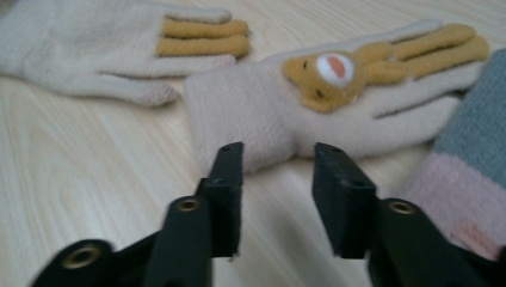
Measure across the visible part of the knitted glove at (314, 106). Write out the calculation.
Actual size ≈ 18.3 cm
Edge pixels: (194, 135), (480, 68)
Apparent size = √((480 − 194)² + (135 − 68)²) = 294 px
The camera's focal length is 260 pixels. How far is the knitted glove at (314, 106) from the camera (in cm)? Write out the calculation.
Depth = focal length × actual size ÷ apparent size = 260 × 18.3 ÷ 294 = 16.2 cm
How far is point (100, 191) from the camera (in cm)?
14.7
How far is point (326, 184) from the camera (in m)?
0.087
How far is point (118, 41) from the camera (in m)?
0.189
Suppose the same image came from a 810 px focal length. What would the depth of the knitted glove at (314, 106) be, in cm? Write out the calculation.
Depth = focal length × actual size ÷ apparent size = 810 × 18.3 ÷ 294 = 50.4 cm
